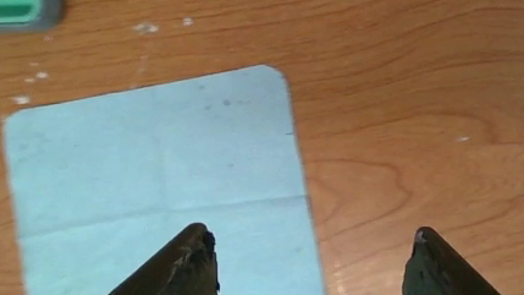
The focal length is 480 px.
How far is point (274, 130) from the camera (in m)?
0.207
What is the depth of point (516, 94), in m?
0.196
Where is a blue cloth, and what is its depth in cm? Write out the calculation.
Location: (114, 170)
Endpoints: (24, 270), (311, 219)
Size in the image = sqrt((311 - 24)^2 + (270 - 219)^2) = 291 px
Real size: about 13.4 cm
Distance from the camera = focal length * real size / size in the image = 480 * 13.4 / 291 = 22.1 cm
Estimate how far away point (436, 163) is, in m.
0.199
